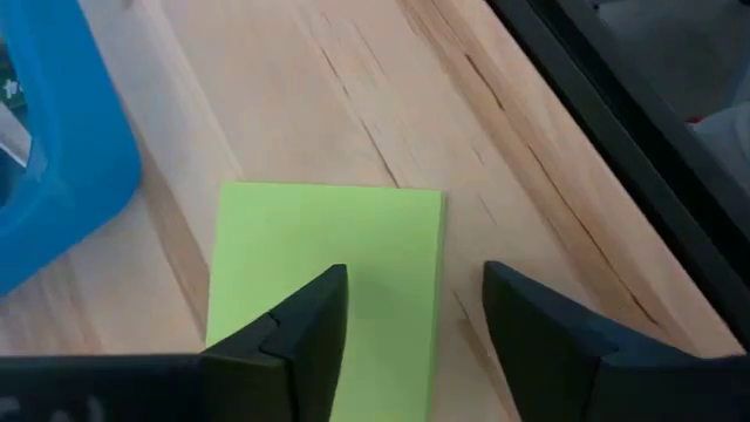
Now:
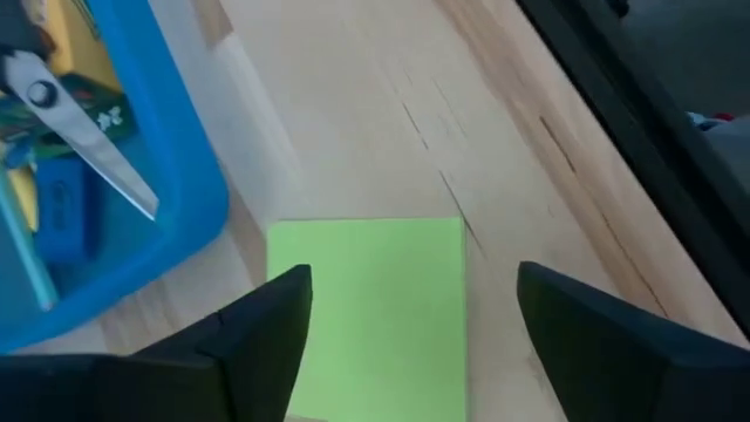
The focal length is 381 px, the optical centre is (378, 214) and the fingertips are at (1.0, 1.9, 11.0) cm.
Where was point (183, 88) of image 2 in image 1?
[88, 39]
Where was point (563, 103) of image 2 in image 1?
[488, 37]
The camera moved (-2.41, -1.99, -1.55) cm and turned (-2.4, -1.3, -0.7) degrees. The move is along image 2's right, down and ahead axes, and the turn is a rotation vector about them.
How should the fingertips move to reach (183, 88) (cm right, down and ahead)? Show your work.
Match in image 1: (88, 39)
Lens distortion: small
Corrected for the turn = (88, 39) rotated by (2.4, 1.3, 0.7) degrees = (98, 19)
Disparity in x = 98 - 183 = -85 px
Pixels from centre = 98 - 378 = -280 px
Depth = (focal length · move right - pixels from centre · move ahead) / disparity = (381 · (-2.41) - (-280) · (-1.55)) / (-85) = (-918.21 - 434) / (-85) = -1352.21 / (-85) = 15.9 cm
Right of the camera = (x - centre x) · depth / focal length = (183 - 378) · 15.9 / 381 = -8.1 cm
Down from the camera = (y - centre y) · depth / focal length = (88 - 214) · 15.9 / 381 = -5.3 cm
Offset = (right, down, depth) - fingertips = (-8.1, -5.3, 15.9) - (1.0, 1.9, 11.0) = (-9.1, -7.2, 4.9) cm
If I closed now, would that point be between the fingertips? no
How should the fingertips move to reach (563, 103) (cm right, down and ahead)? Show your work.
Match in image 1: (488, 37)
Lens distortion: small
Corrected for the turn = (488, 37) rotated by (2.4, 1.3, 0.7) degrees = (502, 17)
Disparity in y = 17 - 103 = -86 px
Pixels from centre = 17 - 214 = -197 px
Depth = (focal length · move down - pixels from centre · move ahead) / disparity = (381 · (-1.99) - (-197) · (-1.55)) / (-86) = (-758.19 - 305.35) / (-86) = -1063.54 / (-86) = 12.4 cm
Right of the camera = (x - centre x) · depth / focal length = (563 - 378) · 12.4 / 381 = 6.0 cm
Down from the camera = (y - centre y) · depth / focal length = (103 - 214) · 12.4 / 381 = -3.6 cm
Offset = (right, down, depth) - fingertips = (6.0, -3.6, 12.4) - (1.0, 1.9, 11.0) = (5.0, -5.5, 1.4) cm
If I closed now, would that point be between the fingertips? no
